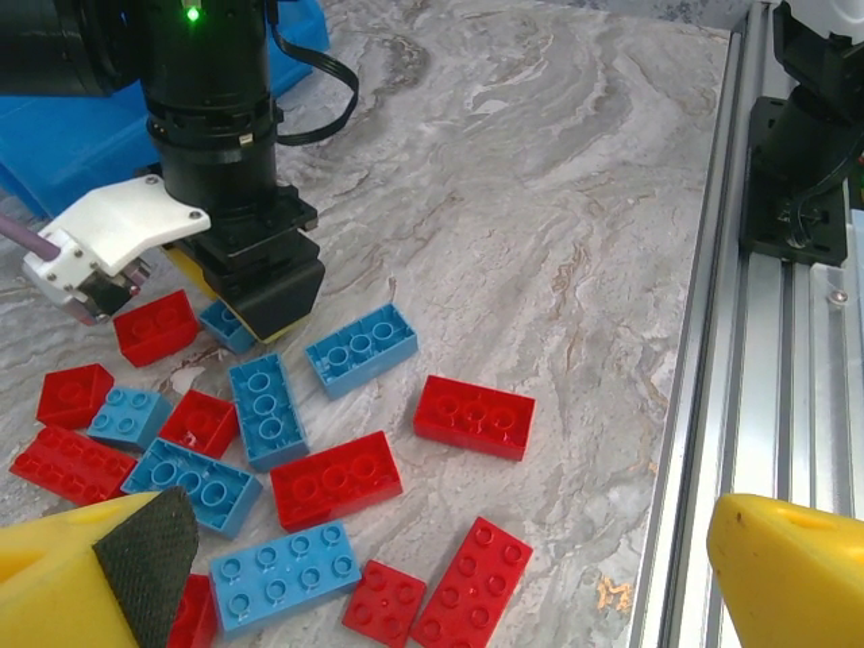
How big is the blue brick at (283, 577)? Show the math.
Real size ≈ 6.4 cm
Edge pixels: (216, 602), (353, 552)
Size in pixels = √((353 − 216)² + (602 − 552)²) = 146 px
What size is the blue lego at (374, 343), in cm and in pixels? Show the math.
Real size ≈ 6.4 cm
Edge pixels: (318, 375), (408, 325)
Size in pixels = √((408 − 318)² + (375 − 325)²) = 103 px
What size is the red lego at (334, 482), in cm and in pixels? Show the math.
Real size ≈ 6.4 cm
Edge pixels: (277, 503), (394, 462)
Size in pixels = √((394 − 277)² + (503 − 462)²) = 124 px
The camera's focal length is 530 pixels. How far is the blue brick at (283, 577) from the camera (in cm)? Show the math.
Distance = focal length × real size / size in pixels = 530 × 6.4 / 146 = 23.2 cm
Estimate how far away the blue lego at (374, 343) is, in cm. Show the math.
Distance = focal length × real size / size in pixels = 530 × 6.4 / 103 = 32.9 cm
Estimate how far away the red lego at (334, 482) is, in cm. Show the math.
Distance = focal length × real size / size in pixels = 530 × 6.4 / 124 = 27.4 cm
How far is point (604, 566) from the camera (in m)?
0.271
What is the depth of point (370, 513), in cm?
28.9
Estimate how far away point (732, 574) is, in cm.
8.5
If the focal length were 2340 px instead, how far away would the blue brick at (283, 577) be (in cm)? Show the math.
Distance = focal length × real size / size in pixels = 2340 × 6.4 / 146 = 102.6 cm
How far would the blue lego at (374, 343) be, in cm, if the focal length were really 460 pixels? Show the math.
Distance = focal length × real size / size in pixels = 460 × 6.4 / 103 = 28.6 cm
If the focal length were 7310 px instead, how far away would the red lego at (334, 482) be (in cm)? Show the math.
Distance = focal length × real size / size in pixels = 7310 × 6.4 / 124 = 377.3 cm
